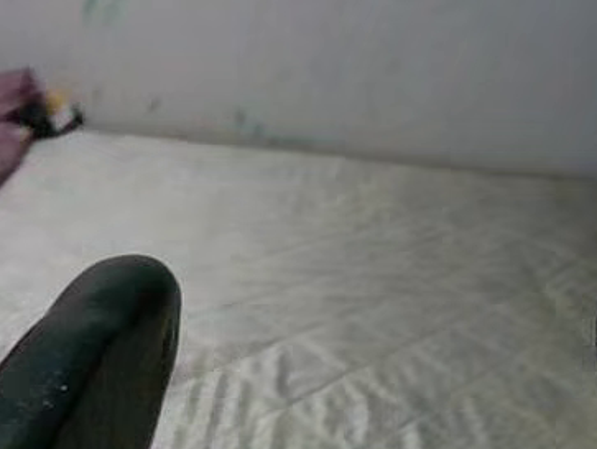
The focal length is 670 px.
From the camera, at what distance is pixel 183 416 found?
64.1 cm

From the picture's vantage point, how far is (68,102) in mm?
1401

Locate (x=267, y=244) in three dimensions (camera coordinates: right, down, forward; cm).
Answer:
(-4.5, 3.1, 99.6)

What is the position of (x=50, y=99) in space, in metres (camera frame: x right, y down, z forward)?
(-0.482, -0.241, 1.366)

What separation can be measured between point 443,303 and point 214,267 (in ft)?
1.020

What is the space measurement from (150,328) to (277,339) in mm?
691

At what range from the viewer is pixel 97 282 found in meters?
0.090

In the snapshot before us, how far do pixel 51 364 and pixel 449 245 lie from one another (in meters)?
1.012

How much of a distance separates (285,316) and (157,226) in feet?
0.994

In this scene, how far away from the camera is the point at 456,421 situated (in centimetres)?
65.9

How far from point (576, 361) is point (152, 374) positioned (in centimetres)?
78.8

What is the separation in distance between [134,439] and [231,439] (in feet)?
1.833

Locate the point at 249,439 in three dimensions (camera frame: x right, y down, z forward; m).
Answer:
(-0.046, 0.201, 0.617)

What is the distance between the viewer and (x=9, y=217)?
101.0 centimetres

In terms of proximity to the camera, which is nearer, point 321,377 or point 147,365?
point 147,365

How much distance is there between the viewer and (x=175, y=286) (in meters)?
0.104

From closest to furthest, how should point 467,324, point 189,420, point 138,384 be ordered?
point 138,384, point 189,420, point 467,324

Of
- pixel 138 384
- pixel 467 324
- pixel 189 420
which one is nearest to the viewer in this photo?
pixel 138 384

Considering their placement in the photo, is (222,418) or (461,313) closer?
(222,418)

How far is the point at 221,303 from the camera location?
0.835m

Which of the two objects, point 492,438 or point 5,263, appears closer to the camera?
point 492,438

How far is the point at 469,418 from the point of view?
666 mm

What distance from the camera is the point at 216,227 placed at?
40.75 inches
